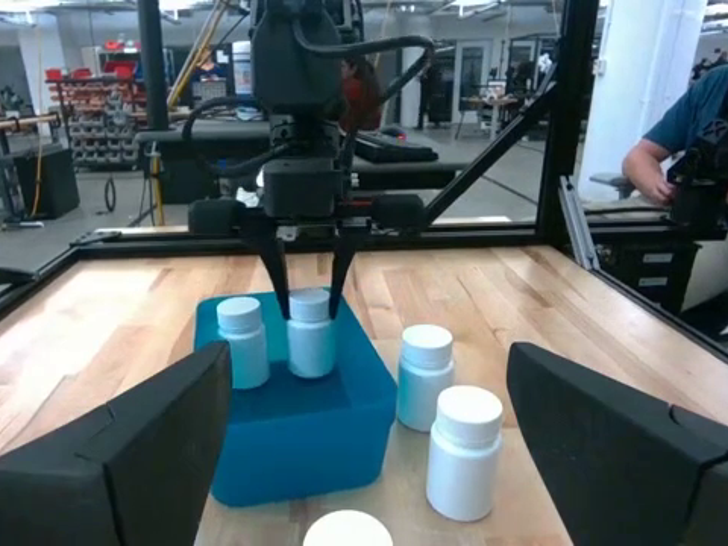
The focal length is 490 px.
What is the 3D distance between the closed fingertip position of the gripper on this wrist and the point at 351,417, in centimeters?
19.0

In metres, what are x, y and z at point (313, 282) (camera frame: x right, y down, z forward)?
(-0.071, 0.014, 0.670)

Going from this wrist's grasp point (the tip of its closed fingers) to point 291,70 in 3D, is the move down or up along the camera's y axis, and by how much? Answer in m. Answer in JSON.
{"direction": "up", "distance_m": 0.140}

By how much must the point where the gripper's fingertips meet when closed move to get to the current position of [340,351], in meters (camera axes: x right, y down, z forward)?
(-0.022, 0.043, 0.289)

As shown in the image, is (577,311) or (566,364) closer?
(566,364)

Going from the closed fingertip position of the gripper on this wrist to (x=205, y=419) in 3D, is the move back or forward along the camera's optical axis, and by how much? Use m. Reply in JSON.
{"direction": "back", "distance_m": 0.024}

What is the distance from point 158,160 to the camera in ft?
3.73

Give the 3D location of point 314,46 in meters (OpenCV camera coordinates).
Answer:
(-0.029, -0.130, 0.281)

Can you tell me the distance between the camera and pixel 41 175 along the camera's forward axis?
345.2 cm

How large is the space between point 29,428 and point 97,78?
4648mm

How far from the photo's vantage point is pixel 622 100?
347.7 cm

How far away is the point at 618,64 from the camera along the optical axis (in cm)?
340.6

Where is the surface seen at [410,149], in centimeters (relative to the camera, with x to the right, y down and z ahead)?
(11.1, -30.3, 122.2)

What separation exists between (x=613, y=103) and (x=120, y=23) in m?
4.08

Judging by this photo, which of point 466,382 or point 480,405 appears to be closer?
point 480,405

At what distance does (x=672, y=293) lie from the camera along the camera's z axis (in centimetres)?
86.7

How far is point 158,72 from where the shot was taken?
39.92 inches

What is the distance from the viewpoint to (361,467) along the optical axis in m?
0.31

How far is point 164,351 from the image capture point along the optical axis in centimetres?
48.8

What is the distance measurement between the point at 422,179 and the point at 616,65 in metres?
2.94

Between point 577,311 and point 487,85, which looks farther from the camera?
point 487,85

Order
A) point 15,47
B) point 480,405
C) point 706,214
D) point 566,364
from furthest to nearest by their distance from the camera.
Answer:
point 15,47 > point 706,214 > point 480,405 > point 566,364

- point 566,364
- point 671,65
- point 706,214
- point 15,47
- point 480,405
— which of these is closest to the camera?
point 566,364

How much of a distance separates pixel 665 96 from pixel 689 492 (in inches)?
158.53

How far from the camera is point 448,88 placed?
431.2 cm

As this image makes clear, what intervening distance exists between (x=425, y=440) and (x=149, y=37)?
988mm

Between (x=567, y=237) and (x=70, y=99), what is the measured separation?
4.65 m
